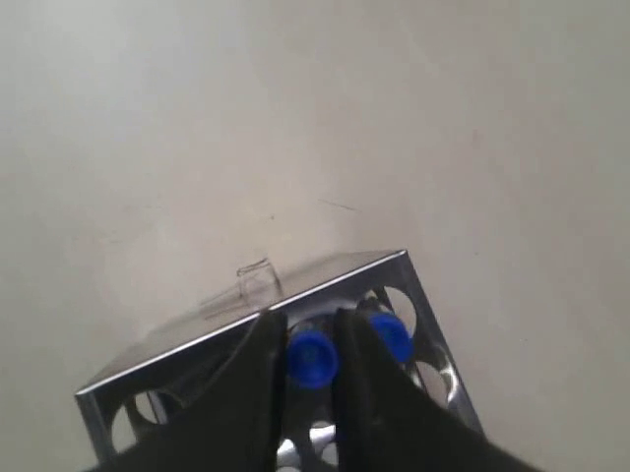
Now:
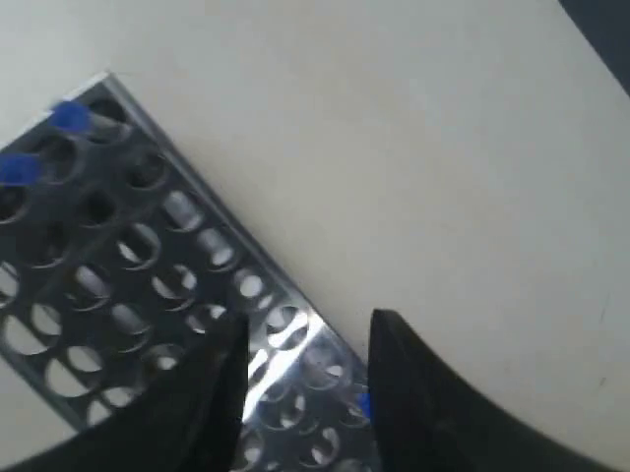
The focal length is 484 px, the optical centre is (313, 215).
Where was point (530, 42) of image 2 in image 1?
out of view
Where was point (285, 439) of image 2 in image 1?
out of view
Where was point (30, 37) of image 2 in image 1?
[283, 150]
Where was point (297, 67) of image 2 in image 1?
[556, 263]
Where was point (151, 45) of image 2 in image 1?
[403, 194]
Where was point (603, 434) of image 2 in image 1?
out of view
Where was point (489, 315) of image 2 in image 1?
out of view
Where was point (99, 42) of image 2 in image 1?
[352, 176]
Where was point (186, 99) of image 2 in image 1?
[422, 265]
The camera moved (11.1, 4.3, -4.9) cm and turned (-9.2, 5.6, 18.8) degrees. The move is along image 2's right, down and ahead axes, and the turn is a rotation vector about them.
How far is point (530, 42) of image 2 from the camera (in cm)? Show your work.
In image 1: out of view, so can't triangulate
Depth by eye ≈ 36.9 cm
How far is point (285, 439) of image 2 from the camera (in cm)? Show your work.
In image 1: out of view, so can't triangulate
Depth by eye ≈ 22.9 cm
